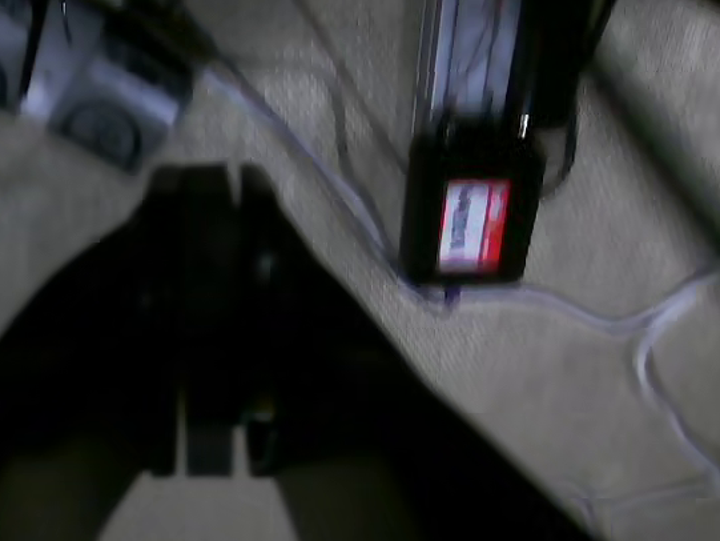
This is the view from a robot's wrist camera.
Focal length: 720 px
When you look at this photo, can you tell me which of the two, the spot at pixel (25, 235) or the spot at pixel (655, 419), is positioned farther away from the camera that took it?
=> the spot at pixel (655, 419)
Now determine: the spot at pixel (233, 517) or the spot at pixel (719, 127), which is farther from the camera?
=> the spot at pixel (233, 517)
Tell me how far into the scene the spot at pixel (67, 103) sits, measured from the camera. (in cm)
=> 57.0 cm
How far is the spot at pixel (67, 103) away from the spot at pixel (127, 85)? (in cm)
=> 5.5 cm
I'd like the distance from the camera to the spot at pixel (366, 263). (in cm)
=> 77.2 cm
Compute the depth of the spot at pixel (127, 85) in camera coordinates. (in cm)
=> 56.9 cm
